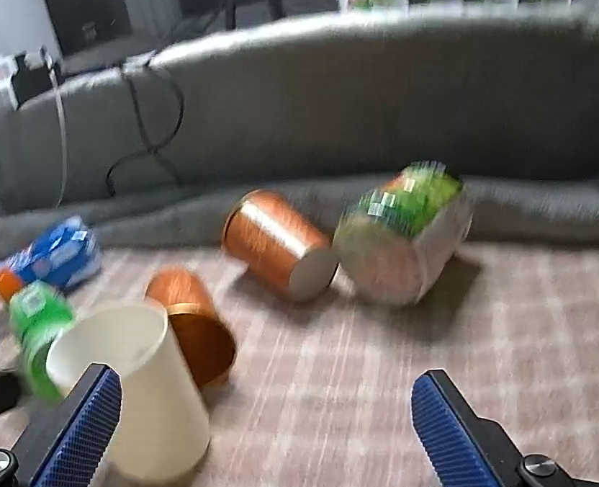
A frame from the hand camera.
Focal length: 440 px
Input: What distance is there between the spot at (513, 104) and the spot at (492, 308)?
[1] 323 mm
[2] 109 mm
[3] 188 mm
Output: 3
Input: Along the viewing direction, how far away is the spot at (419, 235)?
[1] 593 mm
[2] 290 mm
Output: 2
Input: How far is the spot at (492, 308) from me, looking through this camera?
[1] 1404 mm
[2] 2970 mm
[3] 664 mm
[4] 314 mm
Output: 4
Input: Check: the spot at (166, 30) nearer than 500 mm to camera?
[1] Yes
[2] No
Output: 2
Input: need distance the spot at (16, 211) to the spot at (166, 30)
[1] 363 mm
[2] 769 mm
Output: 2
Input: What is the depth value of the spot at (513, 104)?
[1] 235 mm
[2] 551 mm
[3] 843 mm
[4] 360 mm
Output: 4
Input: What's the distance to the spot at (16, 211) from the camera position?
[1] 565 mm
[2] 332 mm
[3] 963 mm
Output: 1
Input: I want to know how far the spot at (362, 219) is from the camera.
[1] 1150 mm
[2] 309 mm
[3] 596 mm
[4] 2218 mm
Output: 2
